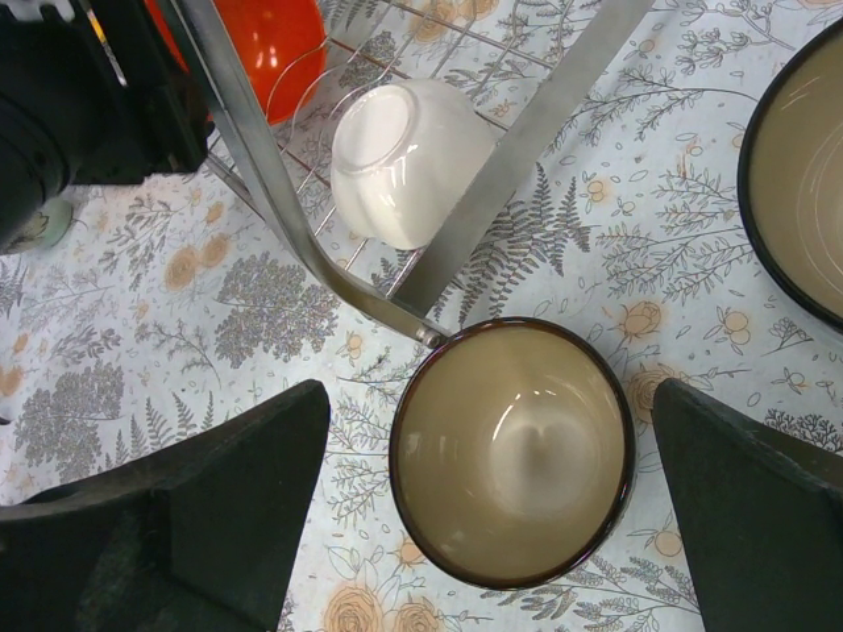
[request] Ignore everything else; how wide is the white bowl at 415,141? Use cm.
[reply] 7.6 centimeters
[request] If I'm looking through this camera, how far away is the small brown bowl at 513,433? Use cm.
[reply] 29.1 centimeters
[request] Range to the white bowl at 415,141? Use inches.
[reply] 11.0 inches
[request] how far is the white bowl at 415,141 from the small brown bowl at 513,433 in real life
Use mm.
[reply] 154 millimeters
